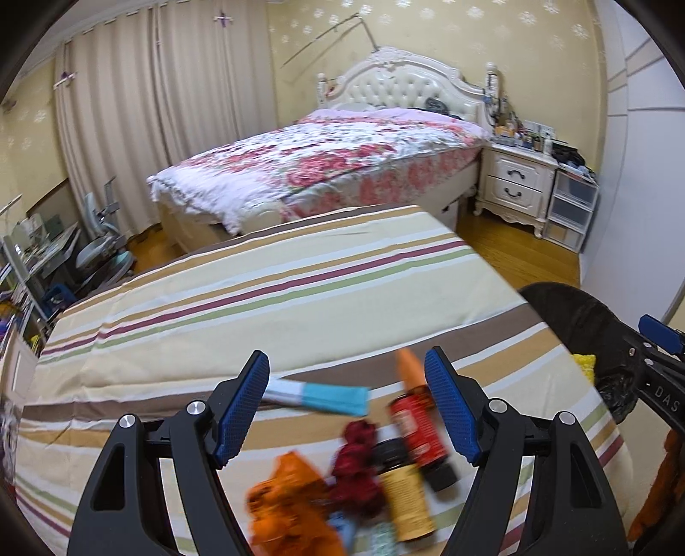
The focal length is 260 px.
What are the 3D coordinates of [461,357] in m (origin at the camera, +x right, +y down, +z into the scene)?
(0.097, 0.059, 0.199)

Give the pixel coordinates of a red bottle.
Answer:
(421, 436)

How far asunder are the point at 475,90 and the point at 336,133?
1.247 metres

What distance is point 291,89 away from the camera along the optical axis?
8.320ft

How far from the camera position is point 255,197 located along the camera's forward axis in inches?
21.25

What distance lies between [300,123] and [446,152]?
1.596 metres

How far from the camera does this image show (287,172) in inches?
24.45

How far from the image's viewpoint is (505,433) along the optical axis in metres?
0.058

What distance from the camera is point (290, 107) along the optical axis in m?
2.682

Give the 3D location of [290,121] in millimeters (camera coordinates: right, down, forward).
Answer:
(-701, -2089, 2783)

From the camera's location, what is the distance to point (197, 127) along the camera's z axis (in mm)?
2000

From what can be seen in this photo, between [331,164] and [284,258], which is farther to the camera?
[331,164]

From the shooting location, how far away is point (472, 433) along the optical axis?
2.53 inches

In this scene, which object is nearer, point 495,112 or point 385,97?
point 495,112

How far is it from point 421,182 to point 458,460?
3.396ft

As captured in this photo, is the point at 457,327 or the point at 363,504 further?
the point at 457,327

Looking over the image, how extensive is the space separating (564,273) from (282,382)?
1.666 meters

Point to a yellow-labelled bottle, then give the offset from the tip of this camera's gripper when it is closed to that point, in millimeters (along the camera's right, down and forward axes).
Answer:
[407,499], offset (35, 85, -21)

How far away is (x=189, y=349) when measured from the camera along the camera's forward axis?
0.231 m

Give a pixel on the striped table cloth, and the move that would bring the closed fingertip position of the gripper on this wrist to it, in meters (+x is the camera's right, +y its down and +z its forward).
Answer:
(257,299), offset (-0.098, -0.021, 0.149)
